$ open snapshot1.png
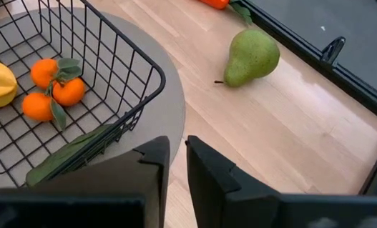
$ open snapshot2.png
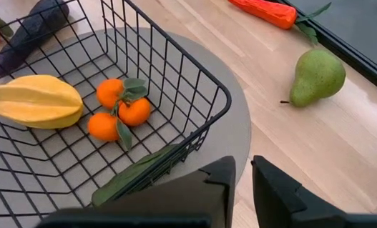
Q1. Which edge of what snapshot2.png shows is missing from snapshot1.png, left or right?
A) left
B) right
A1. A) left

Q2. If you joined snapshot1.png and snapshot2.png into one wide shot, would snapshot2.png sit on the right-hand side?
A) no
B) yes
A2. A) no

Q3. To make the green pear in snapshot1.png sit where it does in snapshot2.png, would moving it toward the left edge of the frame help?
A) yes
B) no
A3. B) no

